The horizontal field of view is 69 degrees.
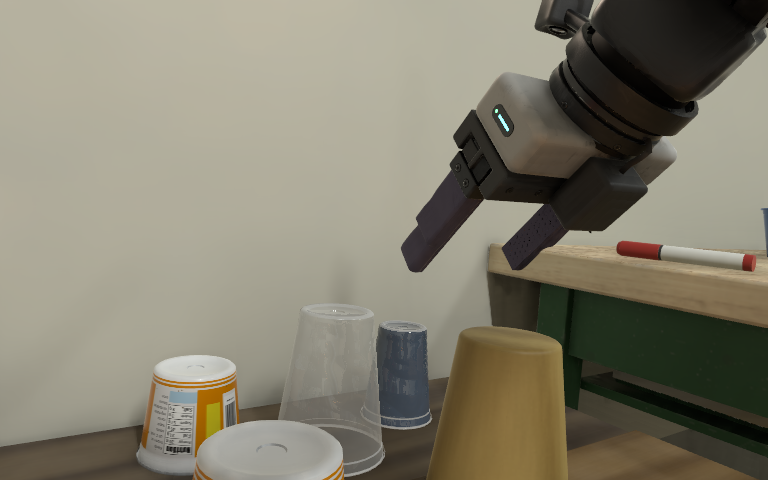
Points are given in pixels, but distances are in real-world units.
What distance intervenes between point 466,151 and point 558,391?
0.135 m

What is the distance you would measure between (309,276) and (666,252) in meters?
0.386

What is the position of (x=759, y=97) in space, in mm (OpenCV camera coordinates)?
(743, -282, 1107)

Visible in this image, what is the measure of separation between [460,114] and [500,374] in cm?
44.9

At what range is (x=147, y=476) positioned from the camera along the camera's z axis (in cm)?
39.0

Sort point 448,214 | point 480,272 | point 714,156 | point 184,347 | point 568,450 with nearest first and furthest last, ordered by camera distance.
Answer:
point 448,214
point 568,450
point 184,347
point 480,272
point 714,156

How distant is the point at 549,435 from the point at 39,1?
46.8cm

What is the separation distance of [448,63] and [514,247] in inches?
13.23

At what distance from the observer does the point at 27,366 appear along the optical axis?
1.460ft

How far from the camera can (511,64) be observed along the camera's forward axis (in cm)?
71.4

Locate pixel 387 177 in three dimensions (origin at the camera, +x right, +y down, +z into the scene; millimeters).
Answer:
(4, -70, 623)

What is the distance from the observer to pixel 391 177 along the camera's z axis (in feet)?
2.053

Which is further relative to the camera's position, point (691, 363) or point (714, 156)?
point (714, 156)

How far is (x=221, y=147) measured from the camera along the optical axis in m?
0.515

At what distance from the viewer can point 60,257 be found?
45.0 cm

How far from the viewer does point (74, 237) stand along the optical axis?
0.455m

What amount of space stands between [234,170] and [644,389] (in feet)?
1.717

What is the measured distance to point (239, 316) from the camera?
0.541 meters

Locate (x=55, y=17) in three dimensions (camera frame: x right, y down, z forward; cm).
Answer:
(-25.4, -17.2, 43.2)

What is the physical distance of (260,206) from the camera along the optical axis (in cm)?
54.2

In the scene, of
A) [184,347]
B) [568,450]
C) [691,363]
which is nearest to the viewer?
[568,450]

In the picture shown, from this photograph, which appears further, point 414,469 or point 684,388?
point 684,388
